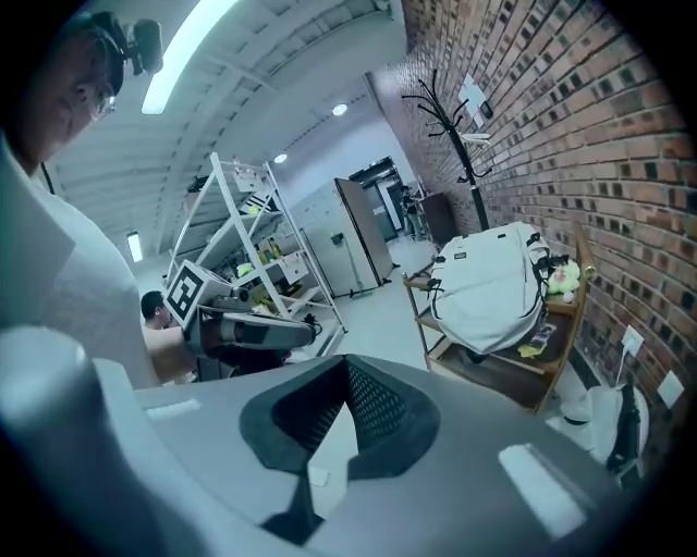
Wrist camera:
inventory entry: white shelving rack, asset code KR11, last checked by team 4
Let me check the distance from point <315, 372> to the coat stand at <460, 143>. Around 1.23 metres.
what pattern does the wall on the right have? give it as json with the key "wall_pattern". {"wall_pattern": "brick"}
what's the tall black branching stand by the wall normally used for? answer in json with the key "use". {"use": "hanging coats and hats"}
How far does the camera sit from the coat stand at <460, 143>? Around 0.68 metres.
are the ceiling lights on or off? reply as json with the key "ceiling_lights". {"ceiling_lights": "on"}
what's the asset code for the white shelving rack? it's KR11
